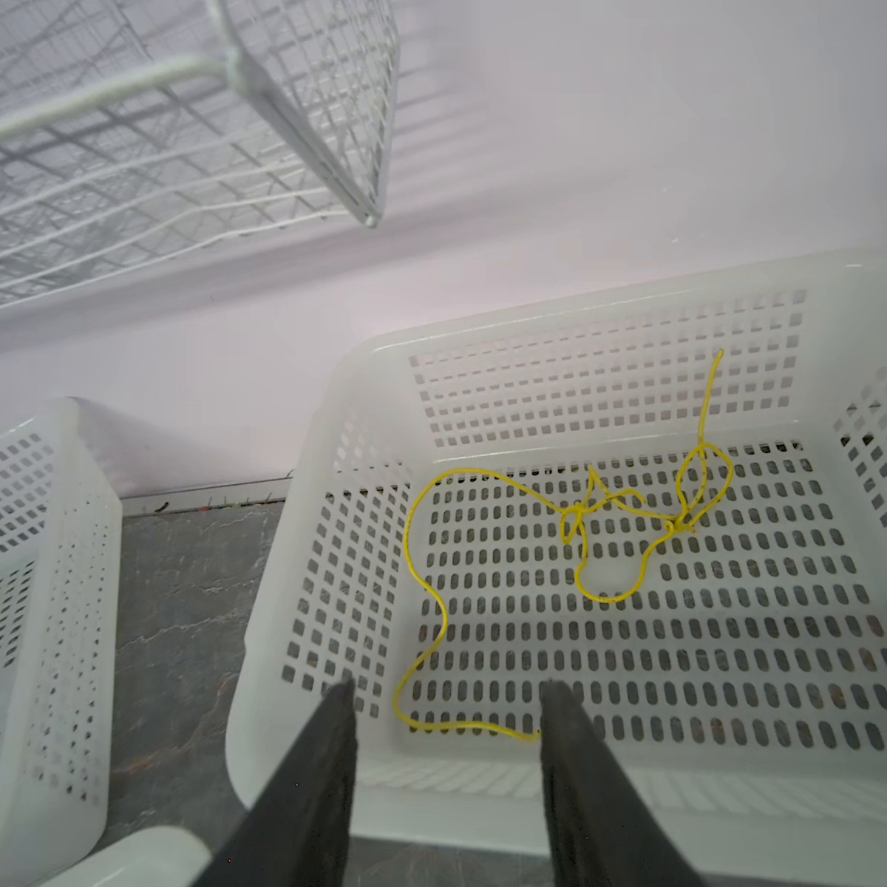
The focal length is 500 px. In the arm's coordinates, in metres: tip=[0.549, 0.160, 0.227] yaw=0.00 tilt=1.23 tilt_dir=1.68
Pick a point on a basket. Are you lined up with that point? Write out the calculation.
Basket: at (860, 685)
Spot straight below the gripper: (535, 801)
Error right in the image: about 0.149 m
Error up in the image: about 0.048 m
Image right, in the arm's axes = (cos(yaw), sin(yaw)) = (cos(0.00), sin(0.00)) = (1.000, 0.000)
Image up, in the arm's axes = (-sin(yaw), cos(yaw)) = (0.000, 1.000)
Move = error right * image right + error up * image up = 0.149 * (1.000, 0.000) + 0.048 * (0.000, 1.000) = (0.149, 0.048) m
New position = tip + move = (0.549, 0.160) + (0.149, 0.048) = (0.698, 0.208) m
Length of the move = sqrt(0.149^2 + 0.048^2) = 0.157 m
Lined up (within 0.02 m)? 0.157 >= 0.02, so no
